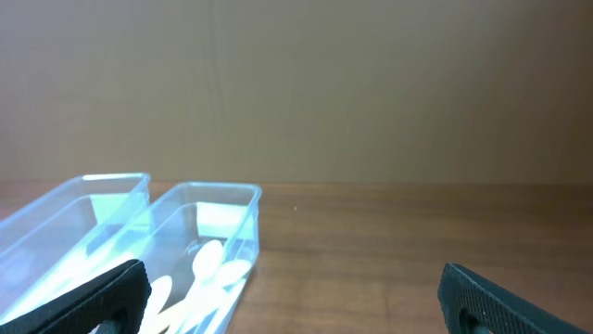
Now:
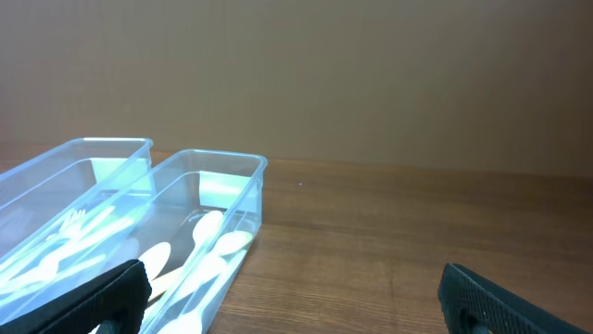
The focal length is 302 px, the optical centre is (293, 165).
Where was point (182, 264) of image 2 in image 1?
[183, 297]
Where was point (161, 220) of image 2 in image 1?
[162, 253]
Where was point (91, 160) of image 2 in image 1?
[90, 197]
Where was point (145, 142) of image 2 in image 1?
[143, 177]
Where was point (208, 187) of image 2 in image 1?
[206, 218]
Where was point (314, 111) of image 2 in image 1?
[306, 136]
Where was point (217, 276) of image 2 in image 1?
[218, 308]
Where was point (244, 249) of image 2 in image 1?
[243, 278]
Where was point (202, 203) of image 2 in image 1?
[200, 233]
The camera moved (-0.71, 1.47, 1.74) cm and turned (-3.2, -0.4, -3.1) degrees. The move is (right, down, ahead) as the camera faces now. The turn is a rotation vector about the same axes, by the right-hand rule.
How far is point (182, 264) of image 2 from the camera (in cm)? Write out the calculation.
Same point in image 1: (183, 297)
Lens distortion: small
Without the rotation = (183, 297) rotated by (3.2, 0.4, 3.1) degrees = (181, 271)
Shift in y = 271 - 264 = 7 px, too small to triangulate
Depth by eye: about 35.2 cm
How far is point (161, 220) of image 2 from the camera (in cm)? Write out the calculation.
Same point in image 1: (162, 253)
Lens distortion: small
Without the rotation = (162, 253) rotated by (3.2, 0.4, 3.1) degrees = (162, 228)
Shift in y = 228 - 220 = 8 px, too small to triangulate
Depth by eye: about 41.0 cm
